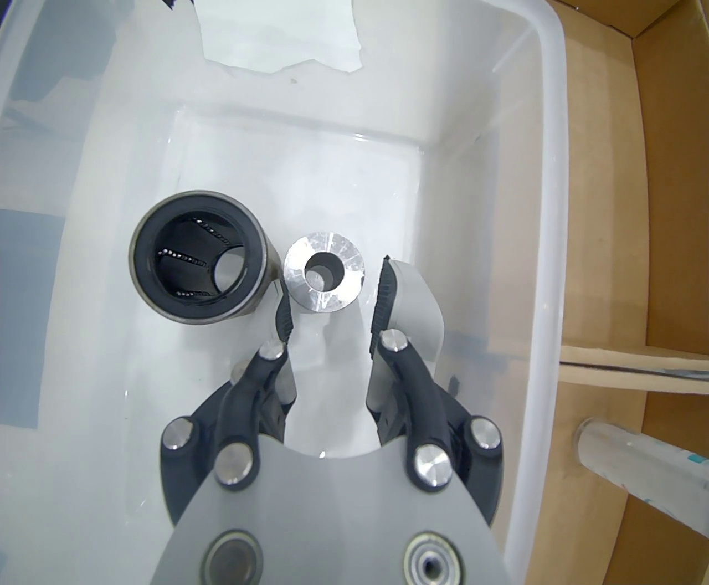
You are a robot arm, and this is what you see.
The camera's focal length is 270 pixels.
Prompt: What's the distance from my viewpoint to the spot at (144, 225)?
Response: The spot at (144, 225) sits 98 millimeters from the camera.

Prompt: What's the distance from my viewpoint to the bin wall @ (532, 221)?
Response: The bin wall @ (532, 221) sits 94 millimeters from the camera.

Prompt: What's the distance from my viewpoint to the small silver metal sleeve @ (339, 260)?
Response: The small silver metal sleeve @ (339, 260) sits 126 millimeters from the camera.

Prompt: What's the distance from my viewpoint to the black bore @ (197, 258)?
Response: The black bore @ (197, 258) sits 131 millimeters from the camera.

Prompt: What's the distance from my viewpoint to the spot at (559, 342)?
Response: The spot at (559, 342) sits 86 millimeters from the camera.

